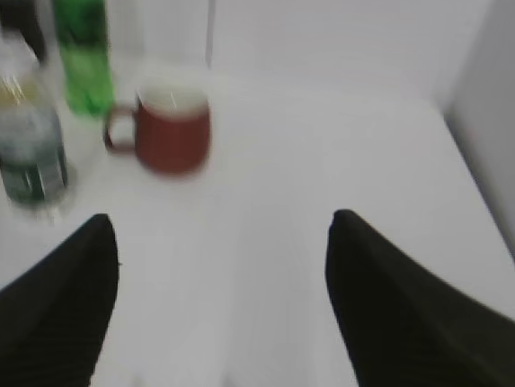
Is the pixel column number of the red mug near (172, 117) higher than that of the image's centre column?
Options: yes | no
no
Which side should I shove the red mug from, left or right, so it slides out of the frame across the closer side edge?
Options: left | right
right
